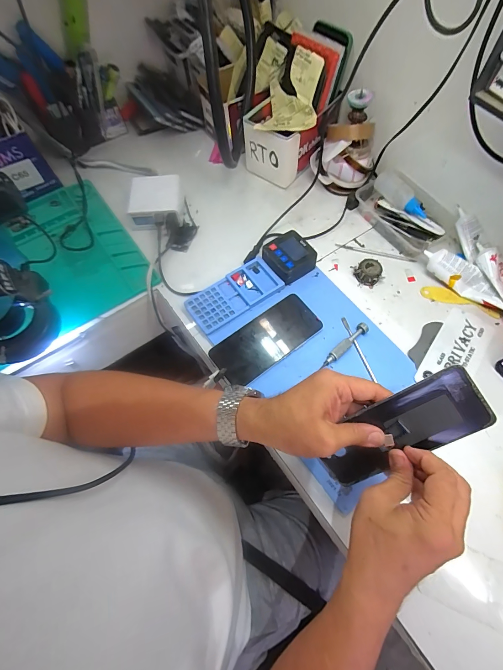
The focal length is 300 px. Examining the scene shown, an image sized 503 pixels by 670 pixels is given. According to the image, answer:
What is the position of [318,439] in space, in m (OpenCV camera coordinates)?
(0.061, 0.095, 0.258)

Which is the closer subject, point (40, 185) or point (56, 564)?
point (56, 564)

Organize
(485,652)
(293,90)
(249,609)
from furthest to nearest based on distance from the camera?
(293,90) > (249,609) > (485,652)

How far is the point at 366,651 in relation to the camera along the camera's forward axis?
211 mm

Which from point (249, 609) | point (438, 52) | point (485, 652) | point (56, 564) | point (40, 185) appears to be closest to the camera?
point (56, 564)

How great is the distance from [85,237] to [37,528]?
50.9 cm

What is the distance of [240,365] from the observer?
0.434 metres

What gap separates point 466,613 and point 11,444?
495mm

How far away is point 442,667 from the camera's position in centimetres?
26.7

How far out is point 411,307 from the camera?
482mm

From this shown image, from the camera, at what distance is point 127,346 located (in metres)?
0.585

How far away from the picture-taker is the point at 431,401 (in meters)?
0.262

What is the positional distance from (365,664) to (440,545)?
120mm

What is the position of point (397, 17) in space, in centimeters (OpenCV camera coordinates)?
(20.0, -42.1, 44.0)

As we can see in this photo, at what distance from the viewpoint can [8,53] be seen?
626 mm

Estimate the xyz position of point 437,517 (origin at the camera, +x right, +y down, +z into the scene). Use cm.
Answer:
(14.7, 14.4, 21.1)

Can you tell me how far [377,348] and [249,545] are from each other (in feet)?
1.206

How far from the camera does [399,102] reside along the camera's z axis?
505 mm

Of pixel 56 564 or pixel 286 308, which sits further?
pixel 286 308

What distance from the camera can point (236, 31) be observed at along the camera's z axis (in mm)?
628

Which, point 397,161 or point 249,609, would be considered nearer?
point 249,609

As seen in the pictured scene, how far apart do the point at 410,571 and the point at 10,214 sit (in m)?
0.566

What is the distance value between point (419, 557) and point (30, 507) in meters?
0.294
